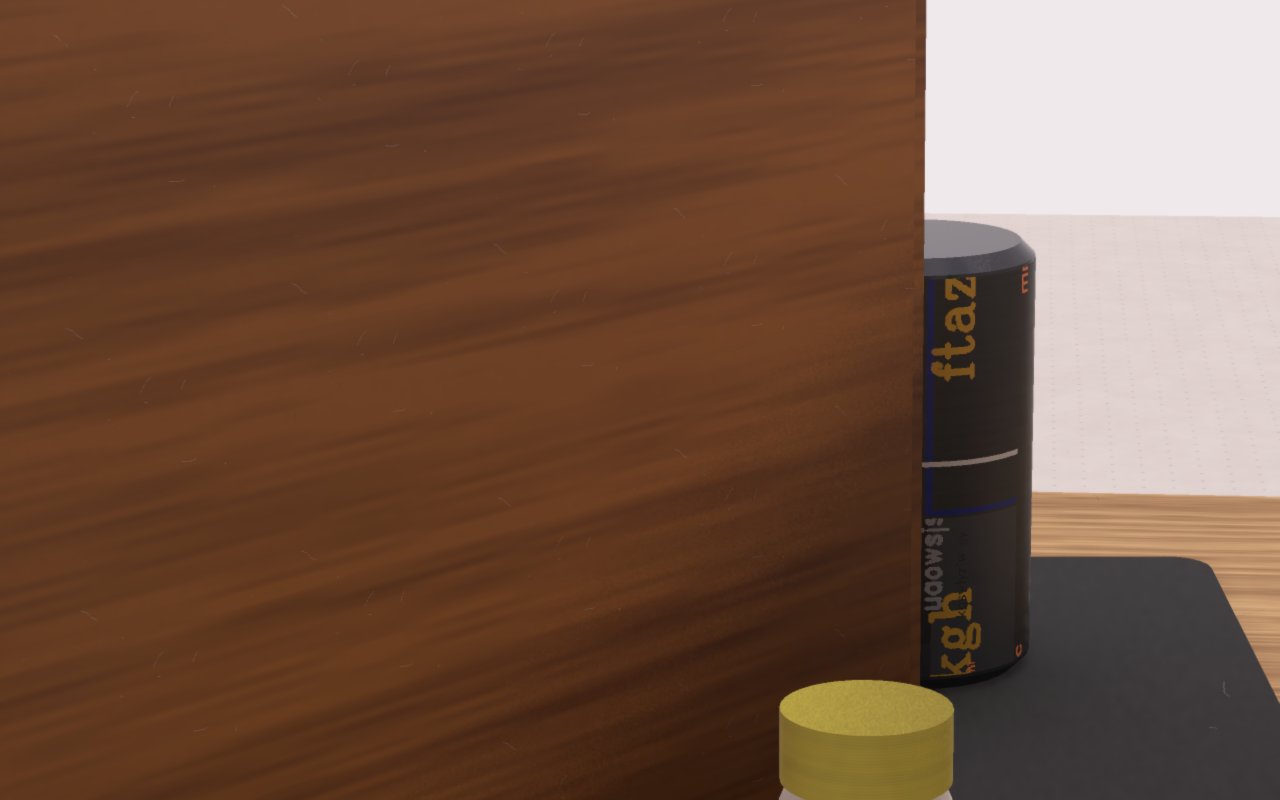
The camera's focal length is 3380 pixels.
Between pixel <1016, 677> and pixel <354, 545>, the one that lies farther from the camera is pixel <1016, 677>.
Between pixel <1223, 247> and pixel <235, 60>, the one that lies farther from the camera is pixel <1223, 247>.
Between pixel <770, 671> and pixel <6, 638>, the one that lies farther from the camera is pixel <770, 671>.
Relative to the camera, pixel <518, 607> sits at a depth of 74.0 centimetres.
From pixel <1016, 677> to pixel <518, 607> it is 24.9 centimetres.
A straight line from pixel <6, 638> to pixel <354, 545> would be 8.8 centimetres long.
